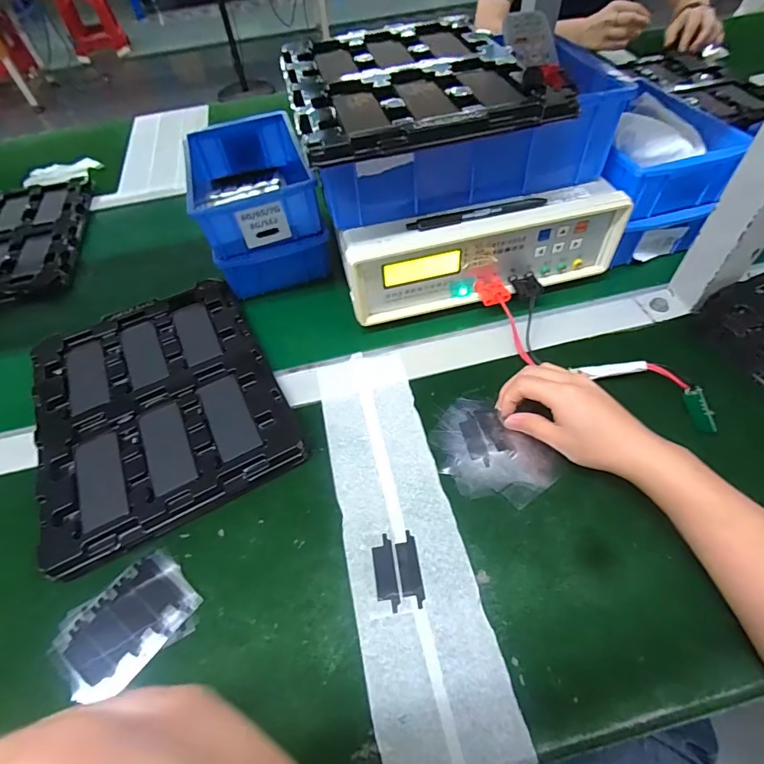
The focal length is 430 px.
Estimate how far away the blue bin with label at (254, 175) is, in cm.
51.5
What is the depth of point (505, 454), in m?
0.379
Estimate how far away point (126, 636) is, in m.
0.320
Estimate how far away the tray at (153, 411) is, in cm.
43.3
